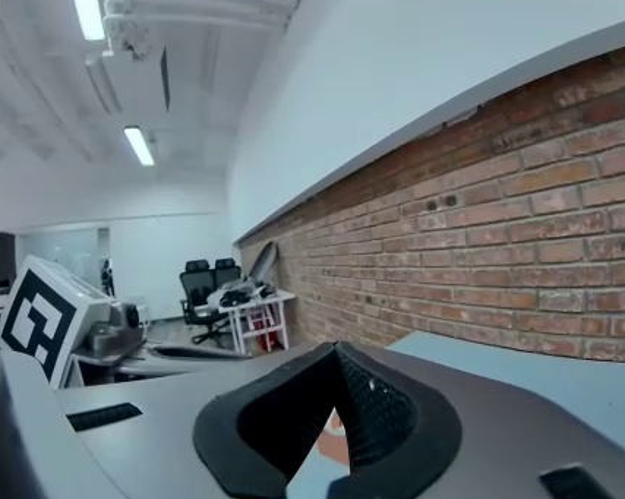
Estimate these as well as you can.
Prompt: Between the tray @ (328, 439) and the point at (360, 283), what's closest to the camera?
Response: The tray @ (328, 439)

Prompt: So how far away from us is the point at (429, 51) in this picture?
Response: 40.3cm

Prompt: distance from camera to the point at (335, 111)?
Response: 80.6cm

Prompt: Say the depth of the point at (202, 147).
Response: 350.9cm

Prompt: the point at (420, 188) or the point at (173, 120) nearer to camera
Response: The point at (420, 188)

